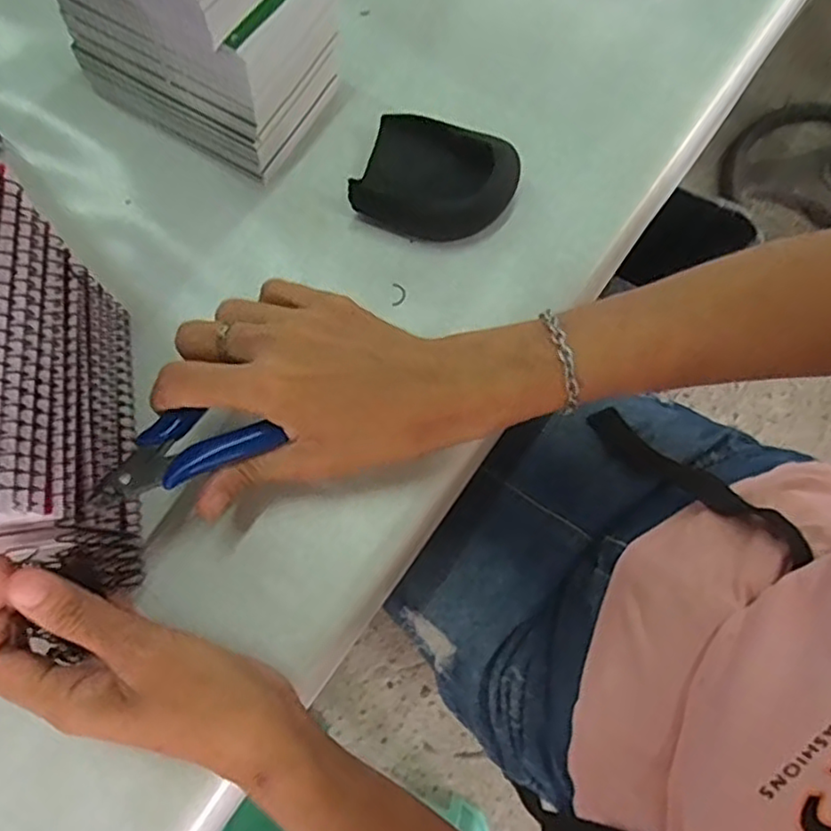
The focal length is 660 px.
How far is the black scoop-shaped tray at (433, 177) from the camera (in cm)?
37.5
